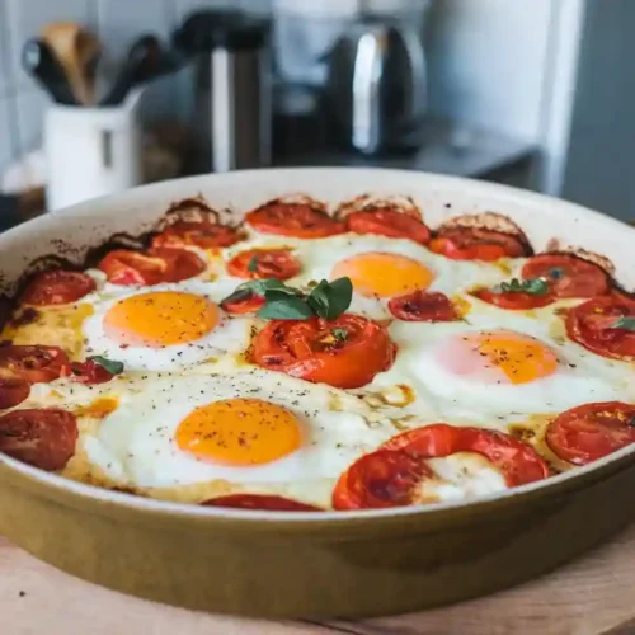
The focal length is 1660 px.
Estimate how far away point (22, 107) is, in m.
0.93
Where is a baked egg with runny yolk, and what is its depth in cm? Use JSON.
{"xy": [165, 328], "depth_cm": 66.9}
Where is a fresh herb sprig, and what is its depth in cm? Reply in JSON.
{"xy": [296, 299], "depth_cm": 65.2}
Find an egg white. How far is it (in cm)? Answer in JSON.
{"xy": [177, 398], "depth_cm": 62.3}
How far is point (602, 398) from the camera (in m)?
0.64
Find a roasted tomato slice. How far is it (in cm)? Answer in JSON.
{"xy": [412, 466], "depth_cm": 57.8}
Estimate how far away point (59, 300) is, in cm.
69.3
